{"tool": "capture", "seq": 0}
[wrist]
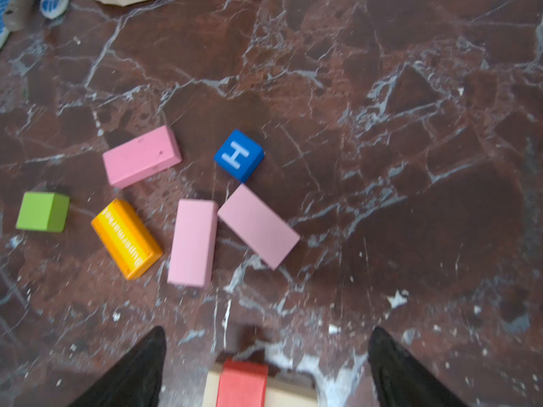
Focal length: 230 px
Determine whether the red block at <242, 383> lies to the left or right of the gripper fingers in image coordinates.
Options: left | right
left
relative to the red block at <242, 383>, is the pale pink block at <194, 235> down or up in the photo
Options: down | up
up
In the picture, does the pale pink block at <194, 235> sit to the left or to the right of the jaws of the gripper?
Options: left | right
left
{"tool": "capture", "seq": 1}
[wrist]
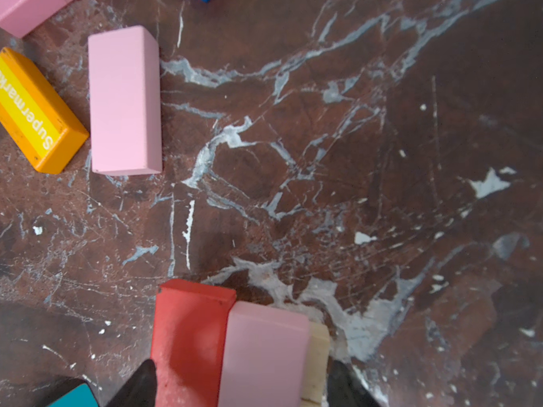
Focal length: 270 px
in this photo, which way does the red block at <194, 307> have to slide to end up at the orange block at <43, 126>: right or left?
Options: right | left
left
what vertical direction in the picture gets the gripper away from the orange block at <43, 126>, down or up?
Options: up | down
down
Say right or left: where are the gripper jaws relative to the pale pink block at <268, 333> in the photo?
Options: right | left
left
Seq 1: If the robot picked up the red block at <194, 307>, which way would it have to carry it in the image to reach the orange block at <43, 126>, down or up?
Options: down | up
up
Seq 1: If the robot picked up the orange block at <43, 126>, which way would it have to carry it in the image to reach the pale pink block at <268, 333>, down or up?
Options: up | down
down
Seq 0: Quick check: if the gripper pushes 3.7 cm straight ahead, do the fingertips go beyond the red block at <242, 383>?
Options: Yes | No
Yes
